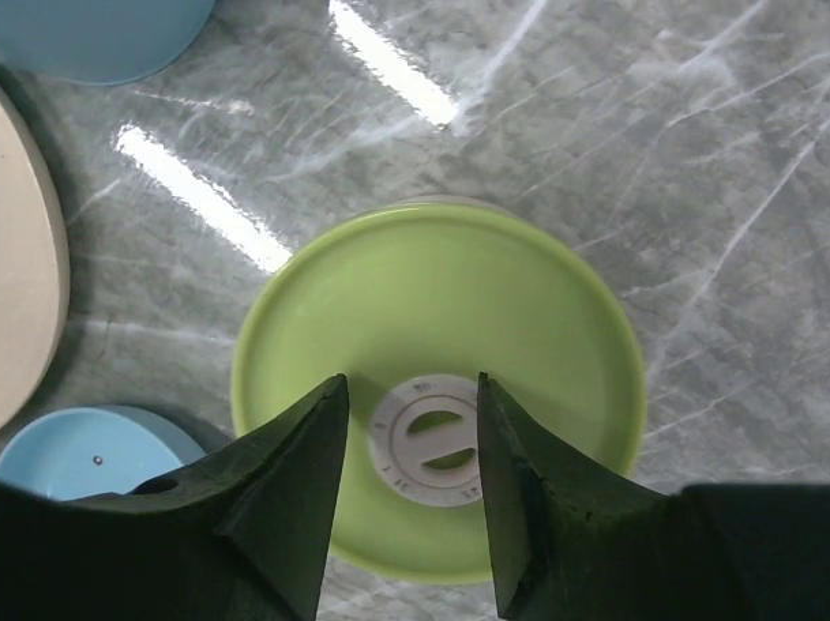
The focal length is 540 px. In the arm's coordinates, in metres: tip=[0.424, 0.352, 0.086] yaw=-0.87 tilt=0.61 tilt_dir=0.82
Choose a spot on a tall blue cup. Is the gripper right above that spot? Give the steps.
Tall blue cup: at (86, 41)
Where the gripper would land: (409, 389)
Error right in the picture ≈ -0.099 m
Error up in the picture ≈ 0.097 m
Picture right, in the arm's axes = (cos(yaw), sin(yaw)) = (cos(-0.87), sin(-0.87)) = (0.645, -0.764)
Picture up, in the arm's axes = (-sin(yaw), cos(yaw)) = (0.764, 0.645)
Move = error right × picture right + error up × picture up = -0.099 × (0.645, -0.764) + 0.097 × (0.764, 0.645) = (0.010, 0.138) m
New position = tip + move = (0.424, 0.352) + (0.010, 0.138) = (0.434, 0.490) m
Distance to move = √(0.010² + 0.138²) = 0.138 m
Lined up (within 0.02 m)? 0.138 ≥ 0.02, so no
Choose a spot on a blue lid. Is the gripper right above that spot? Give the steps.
Blue lid: at (74, 452)
Where the gripper would land: (409, 389)
Error right in the picture ≈ -0.161 m
Error up in the picture ≈ -0.063 m
Picture right, in the arm's axes = (cos(yaw), sin(yaw)) = (cos(-0.87), sin(-0.87)) = (0.645, -0.764)
Picture up, in the arm's axes = (-sin(yaw), cos(yaw)) = (0.764, 0.645)
Move = error right × picture right + error up × picture up = -0.161 × (0.645, -0.764) + (-0.063) × (0.764, 0.645) = (-0.152, 0.082) m
New position = tip + move = (0.424, 0.352) + (-0.152, 0.082) = (0.272, 0.434) m
Distance to move = √((-0.152)² + 0.082²) = 0.173 m
Lined up (within 0.02 m)? 0.173 ≥ 0.02, so no
